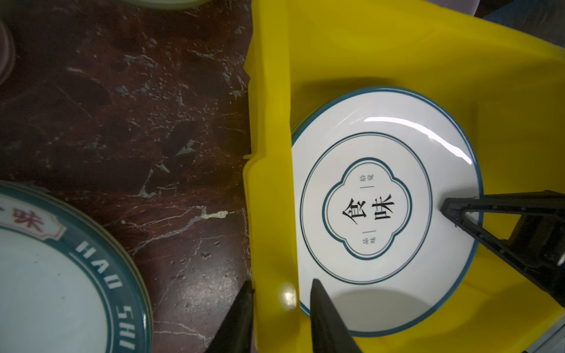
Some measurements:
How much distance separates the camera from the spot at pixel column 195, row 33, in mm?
Depth: 158 millimeters.
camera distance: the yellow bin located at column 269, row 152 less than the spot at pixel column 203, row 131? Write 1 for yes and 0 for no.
1
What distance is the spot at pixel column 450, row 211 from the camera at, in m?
The depth is 0.183 meters.
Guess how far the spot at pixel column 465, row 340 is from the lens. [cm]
It's roughly 17.2 centimeters from the lens.
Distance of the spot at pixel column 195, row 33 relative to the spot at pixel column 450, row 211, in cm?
They're about 26.4 centimeters apart.
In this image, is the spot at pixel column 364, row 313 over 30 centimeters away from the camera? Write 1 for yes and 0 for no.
0
